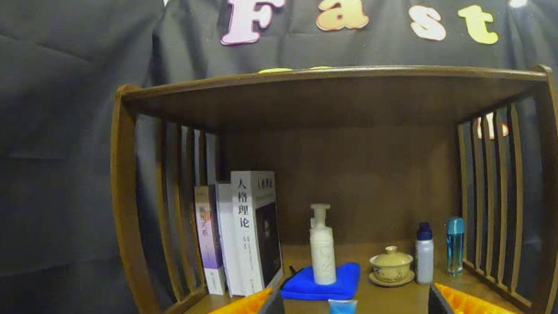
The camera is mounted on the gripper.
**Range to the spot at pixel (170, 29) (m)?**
1.23 m

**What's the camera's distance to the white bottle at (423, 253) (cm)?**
47 cm

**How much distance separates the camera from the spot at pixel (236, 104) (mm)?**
419 mm

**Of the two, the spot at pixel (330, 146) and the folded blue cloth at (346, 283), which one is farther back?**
the spot at pixel (330, 146)

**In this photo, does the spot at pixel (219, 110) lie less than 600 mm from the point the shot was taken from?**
yep

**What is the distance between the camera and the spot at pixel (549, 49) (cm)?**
90 cm

